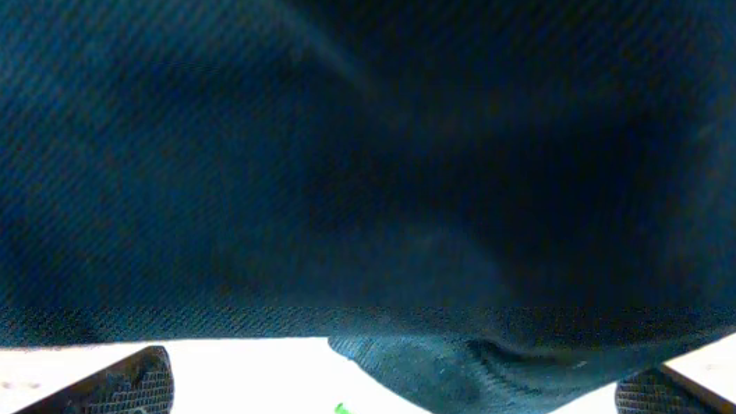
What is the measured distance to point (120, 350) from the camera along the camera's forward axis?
129mm

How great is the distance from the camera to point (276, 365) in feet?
0.404

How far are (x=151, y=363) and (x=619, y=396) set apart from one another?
97 millimetres

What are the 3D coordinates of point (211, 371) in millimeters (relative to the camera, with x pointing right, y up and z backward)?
(-43, -46, -127)

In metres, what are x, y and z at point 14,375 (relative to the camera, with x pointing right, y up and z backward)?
(-0.104, -0.050, -0.138)

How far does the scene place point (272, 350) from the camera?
0.121 meters

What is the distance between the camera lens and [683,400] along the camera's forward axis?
0.071 m

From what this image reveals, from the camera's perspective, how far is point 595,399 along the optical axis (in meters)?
0.115

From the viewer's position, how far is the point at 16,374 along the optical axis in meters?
0.137

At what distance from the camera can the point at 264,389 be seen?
5.02 inches

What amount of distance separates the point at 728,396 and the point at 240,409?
13.3cm

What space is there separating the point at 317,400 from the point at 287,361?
1.5 cm

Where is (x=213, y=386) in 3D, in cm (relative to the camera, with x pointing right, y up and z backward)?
(-4.4, -5.1, -13.0)

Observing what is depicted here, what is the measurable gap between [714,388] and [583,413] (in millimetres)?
33

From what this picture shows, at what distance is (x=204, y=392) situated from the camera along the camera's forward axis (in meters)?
0.131

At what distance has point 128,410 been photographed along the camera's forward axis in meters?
0.082
